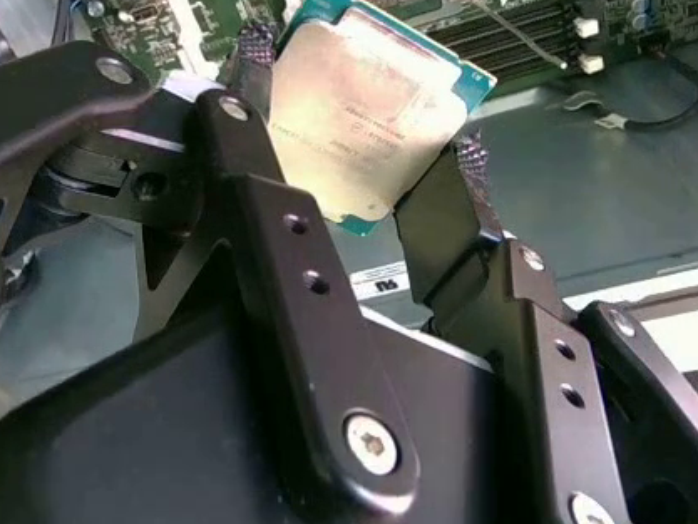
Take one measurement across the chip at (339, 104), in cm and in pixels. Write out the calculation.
Actual size ≈ 4.3 cm
Edge pixels: (272, 64), (434, 161)
Size in pixels = sqrt((434 - 272)^2 + (161 - 64)^2) = 189 px
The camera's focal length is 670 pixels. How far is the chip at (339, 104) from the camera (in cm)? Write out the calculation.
Depth = focal length * actual size / size in pixels = 670 * 4.3 / 189 = 15.2 cm
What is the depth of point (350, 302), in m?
0.079
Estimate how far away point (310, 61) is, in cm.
13.6
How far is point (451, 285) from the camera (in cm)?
12.9
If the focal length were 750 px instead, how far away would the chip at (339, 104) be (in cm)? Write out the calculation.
Depth = focal length * actual size / size in pixels = 750 * 4.3 / 189 = 17.1 cm
